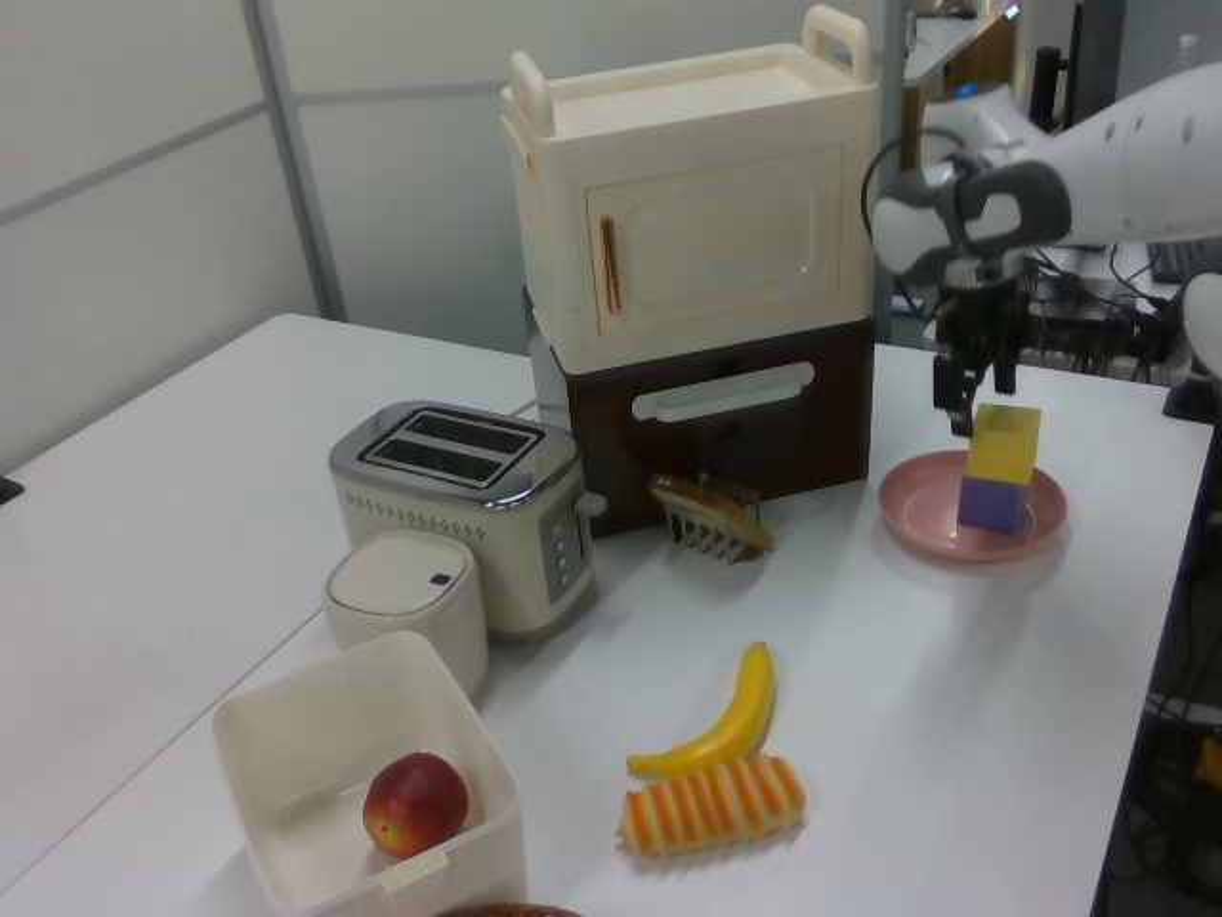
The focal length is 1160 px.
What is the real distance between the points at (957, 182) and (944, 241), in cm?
5.3
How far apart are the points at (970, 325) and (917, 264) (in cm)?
18.7
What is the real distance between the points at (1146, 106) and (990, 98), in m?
0.297
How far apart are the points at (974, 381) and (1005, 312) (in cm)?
7.6
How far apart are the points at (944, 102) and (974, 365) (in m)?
0.270
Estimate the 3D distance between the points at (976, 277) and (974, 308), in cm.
3.6
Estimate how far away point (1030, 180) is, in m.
0.820
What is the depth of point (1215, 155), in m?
0.679
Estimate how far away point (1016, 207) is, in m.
0.837
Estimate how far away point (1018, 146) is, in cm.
99.0
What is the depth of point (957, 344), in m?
1.164
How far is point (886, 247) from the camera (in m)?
1.004
